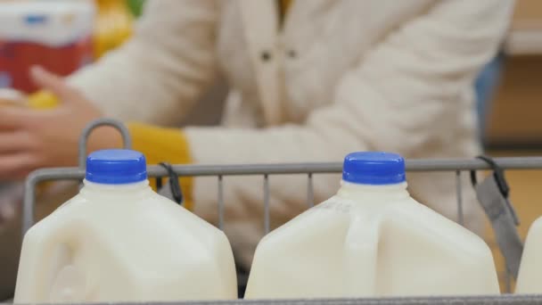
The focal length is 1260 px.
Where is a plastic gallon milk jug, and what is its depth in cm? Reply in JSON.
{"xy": [370, 243], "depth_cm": 76.2}
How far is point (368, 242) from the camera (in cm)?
76.4
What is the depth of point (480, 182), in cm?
99.3
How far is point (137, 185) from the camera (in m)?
0.809
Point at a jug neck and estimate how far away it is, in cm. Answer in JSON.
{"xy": [115, 189], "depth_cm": 80.2}
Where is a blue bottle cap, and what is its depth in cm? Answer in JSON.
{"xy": [373, 168], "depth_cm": 79.9}
